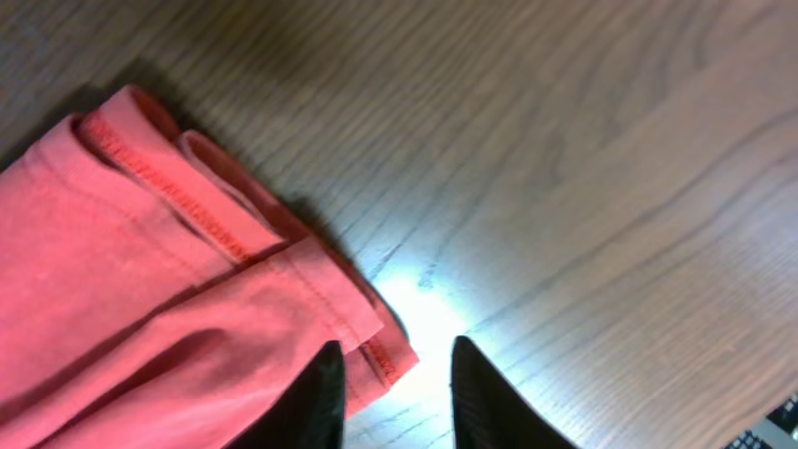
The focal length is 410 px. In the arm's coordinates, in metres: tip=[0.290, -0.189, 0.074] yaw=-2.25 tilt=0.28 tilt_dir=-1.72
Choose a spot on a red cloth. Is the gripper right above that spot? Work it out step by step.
Red cloth: at (178, 294)
Spot straight below the gripper: (347, 247)
Gap right in the picture ≈ -0.068 m
Gap up in the picture ≈ -0.014 m
Picture right, in the arm's axes = (cos(yaw), sin(yaw)) = (cos(-2.25), sin(-2.25)) = (-0.628, -0.778)
Picture up, in the arm's axes = (-sin(yaw), cos(yaw)) = (0.778, -0.628)
Move = gap right · picture right + gap up · picture up = -0.068 · (-0.628, -0.778) + (-0.014) · (0.778, -0.628) = (0.032, 0.062) m
Target = tip + move = (0.290, -0.189) + (0.032, 0.062) = (0.322, -0.127) m
Length of the move = √(0.032² + 0.062²) = 0.070 m
Lined up (within 0.02 m)? 0.070 ≥ 0.02, so no
